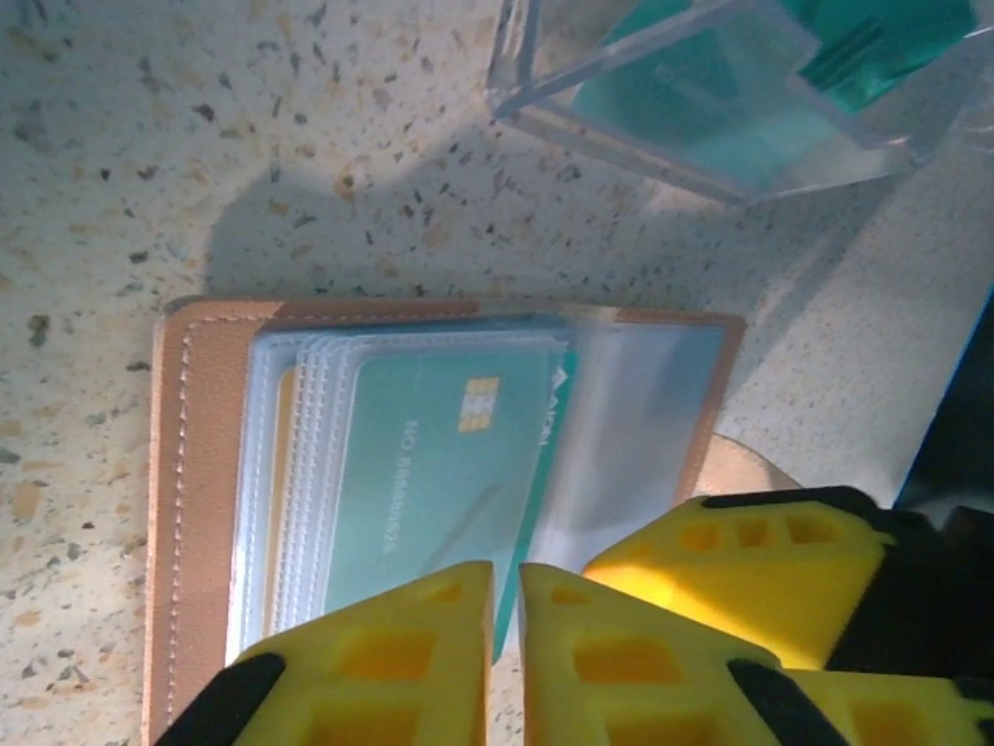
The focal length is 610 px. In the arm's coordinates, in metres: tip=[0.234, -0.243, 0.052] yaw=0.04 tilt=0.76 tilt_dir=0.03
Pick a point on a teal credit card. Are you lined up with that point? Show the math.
Teal credit card: at (437, 468)
Where the gripper would land if lowered vertically: (400, 506)
Error right in the picture ~ 0.008 m
Error up in the picture ~ 0.005 m
Picture right, in the arm's axes = (cos(yaw), sin(yaw)) = (cos(0.04), sin(0.04)) = (0.999, 0.040)
Picture up, in the arm's axes = (-sin(yaw), cos(yaw)) = (-0.040, 0.999)
Move = error right * picture right + error up * picture up = 0.008 * (0.999, 0.040) + 0.005 * (-0.040, 0.999) = (0.008, 0.005) m
New position = tip + move = (0.234, -0.243) + (0.008, 0.005) = (0.242, -0.238) m
Length of the move = sqrt(0.008**2 + 0.005**2) = 0.009 m
Lined up (within 0.02 m)? 0.009 < 0.02, so yes
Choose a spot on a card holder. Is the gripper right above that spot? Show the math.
Card holder: at (194, 468)
Where the gripper would land if lowered vertically: (400, 506)
Error right in the picture ~ -0.030 m
Error up in the picture ~ 0.018 m
Picture right, in the arm's axes = (cos(yaw), sin(yaw)) = (cos(0.04), sin(0.04)) = (0.999, 0.040)
Picture up, in the arm's axes = (-sin(yaw), cos(yaw)) = (-0.040, 0.999)
Move = error right * picture right + error up * picture up = -0.030 * (0.999, 0.040) + 0.018 * (-0.040, 0.999) = (-0.031, 0.017) m
New position = tip + move = (0.234, -0.243) + (-0.031, 0.017) = (0.203, -0.226) m
Length of the move = sqrt((-0.031)**2 + 0.017**2) = 0.035 m
Lined up (within 0.02 m)? 0.035 >= 0.02, so no
